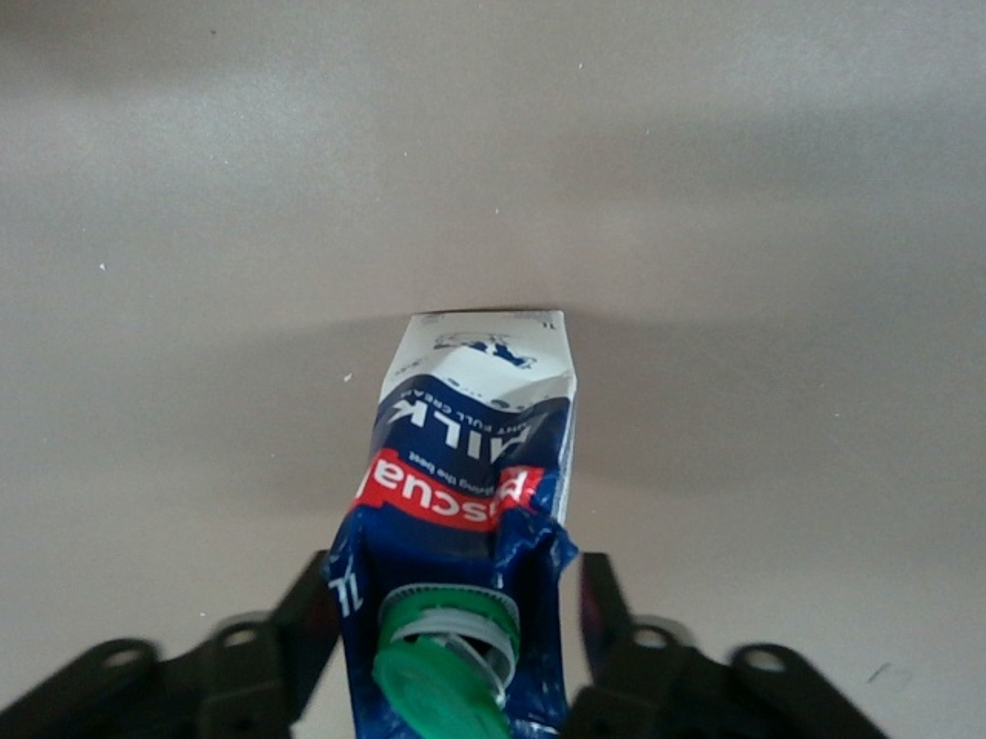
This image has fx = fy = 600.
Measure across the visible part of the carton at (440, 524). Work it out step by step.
Physical size ≈ 4.9 cm
Edge pixels: (341, 524), (563, 524)
Size in pixels = 563 − 341 = 222 px
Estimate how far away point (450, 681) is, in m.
0.109
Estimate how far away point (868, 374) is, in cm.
30.6
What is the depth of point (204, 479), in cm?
34.0
